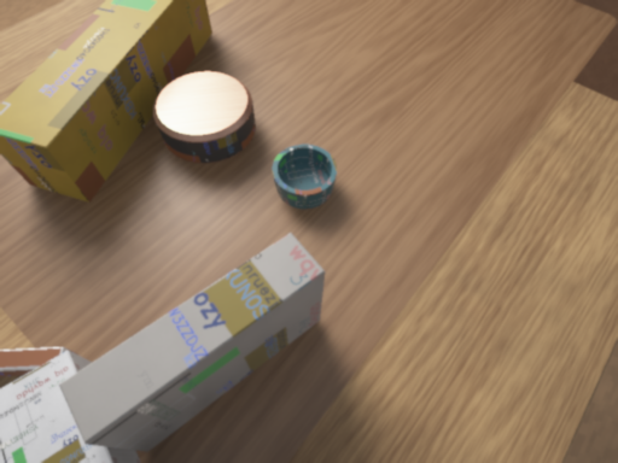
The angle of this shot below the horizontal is 59°.
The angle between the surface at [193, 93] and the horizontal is 0°.
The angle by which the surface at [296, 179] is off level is 0°.
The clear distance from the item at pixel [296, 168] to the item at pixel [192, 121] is 4.0 centimetres.
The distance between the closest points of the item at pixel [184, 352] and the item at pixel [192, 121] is 13.4 centimetres.
